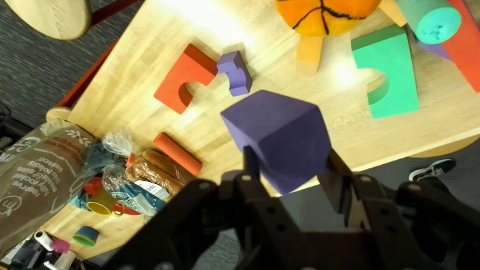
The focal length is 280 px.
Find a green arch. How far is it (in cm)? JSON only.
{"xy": [401, 74], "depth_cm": 43.4}
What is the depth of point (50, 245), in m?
1.83
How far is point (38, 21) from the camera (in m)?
0.93
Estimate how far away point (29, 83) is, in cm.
228.1
